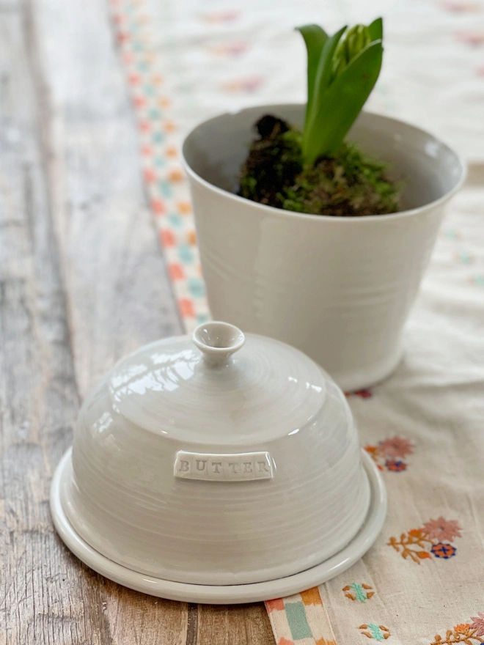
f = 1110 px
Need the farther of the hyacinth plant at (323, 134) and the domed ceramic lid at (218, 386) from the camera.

The hyacinth plant

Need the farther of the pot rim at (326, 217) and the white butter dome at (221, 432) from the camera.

The pot rim

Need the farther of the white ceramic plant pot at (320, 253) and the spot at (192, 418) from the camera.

The white ceramic plant pot at (320, 253)

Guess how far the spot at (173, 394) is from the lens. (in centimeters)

54.8 centimeters

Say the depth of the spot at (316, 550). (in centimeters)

55.0 centimeters

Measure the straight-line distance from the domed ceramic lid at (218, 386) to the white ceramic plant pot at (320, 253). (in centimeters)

11.9 centimeters

